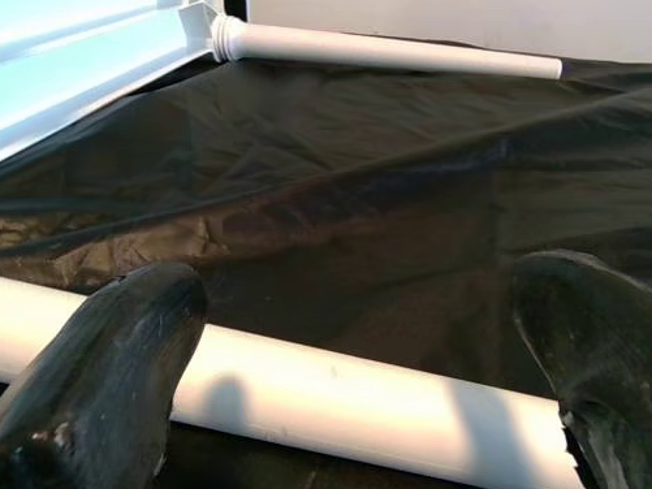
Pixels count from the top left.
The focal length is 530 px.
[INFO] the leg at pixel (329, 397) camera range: 15.4cm
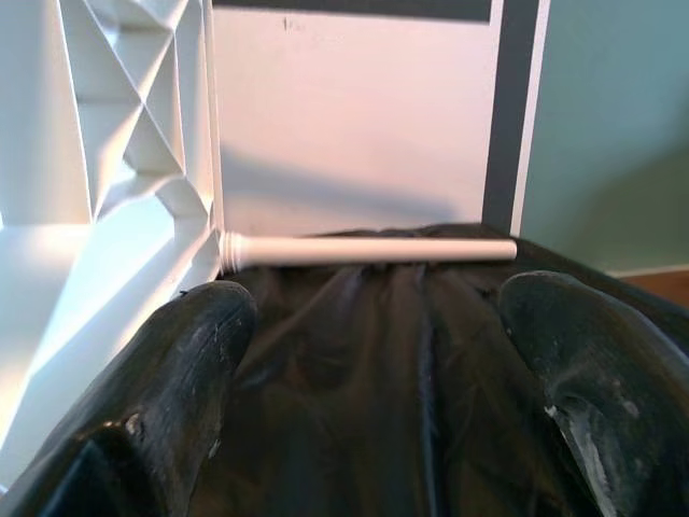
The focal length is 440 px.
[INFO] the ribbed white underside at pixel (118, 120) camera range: 24.5cm
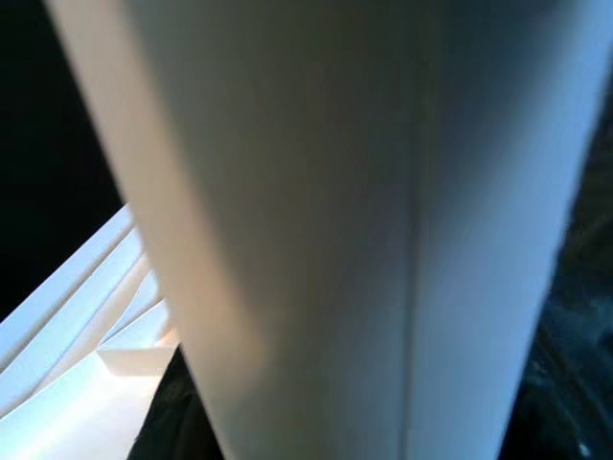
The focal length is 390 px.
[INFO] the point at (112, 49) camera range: 6.0cm
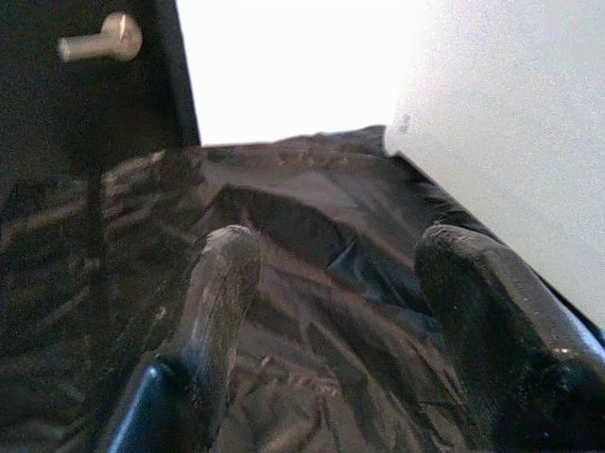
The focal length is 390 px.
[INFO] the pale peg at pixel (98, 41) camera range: 60.5cm
